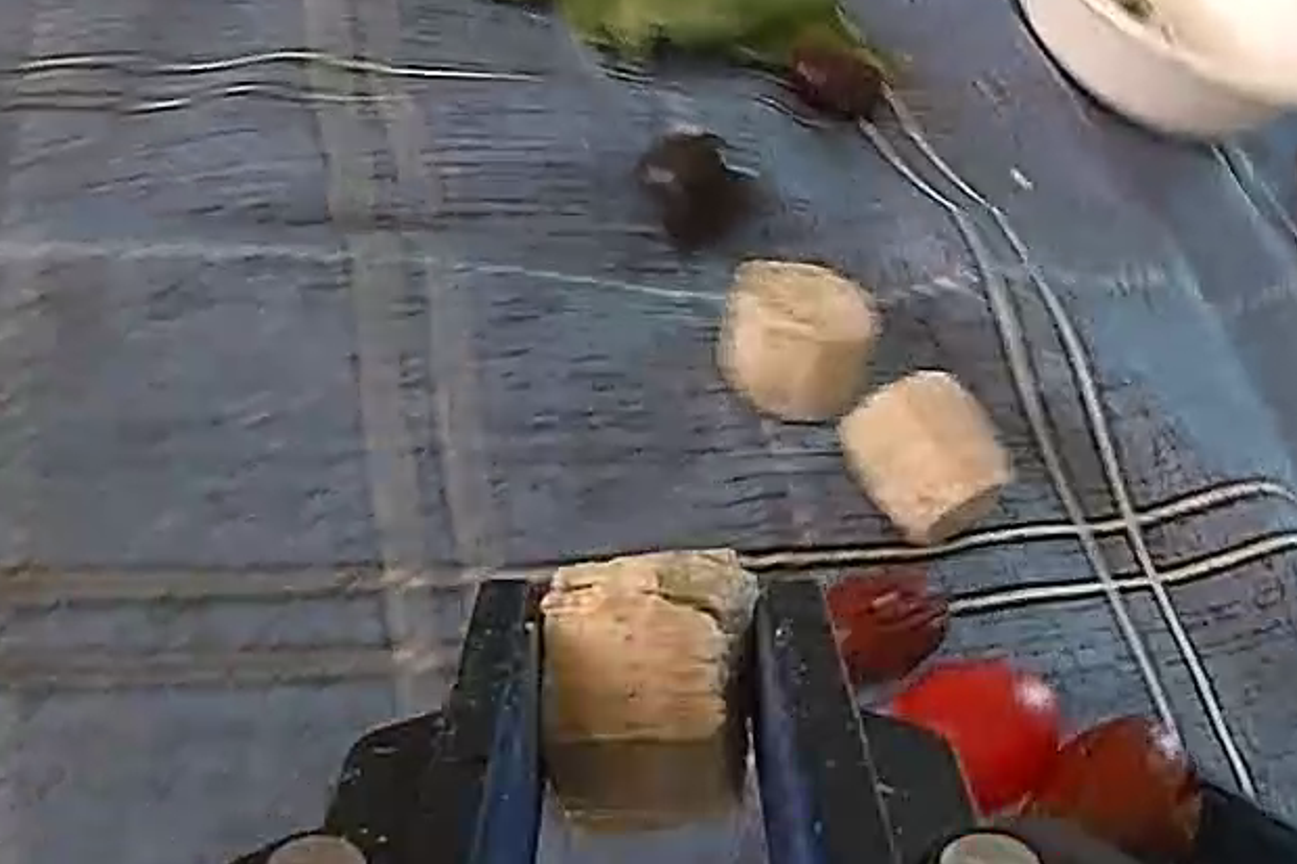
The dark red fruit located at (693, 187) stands 0.7 in high.
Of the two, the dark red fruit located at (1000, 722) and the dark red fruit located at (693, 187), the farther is the dark red fruit located at (693, 187).
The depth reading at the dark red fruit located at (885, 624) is 9.2 in.
